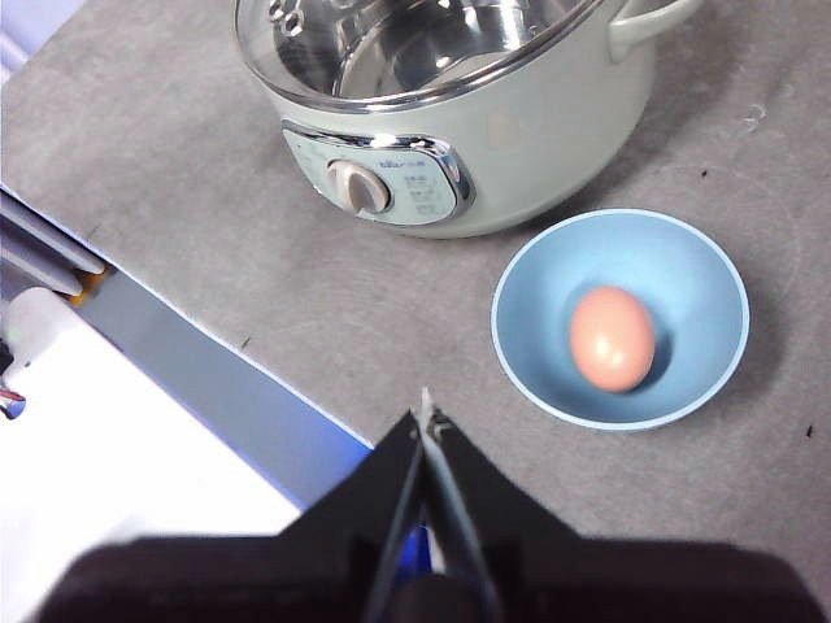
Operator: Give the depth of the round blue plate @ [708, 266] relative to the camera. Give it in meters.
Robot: The round blue plate @ [708, 266] sits about 0.295 m away.
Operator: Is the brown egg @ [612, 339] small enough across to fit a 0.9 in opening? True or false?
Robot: False.
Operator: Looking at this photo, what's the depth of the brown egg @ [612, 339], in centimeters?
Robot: About 30.2 cm from the camera.
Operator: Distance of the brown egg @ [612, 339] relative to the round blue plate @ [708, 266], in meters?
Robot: approx 0.059 m
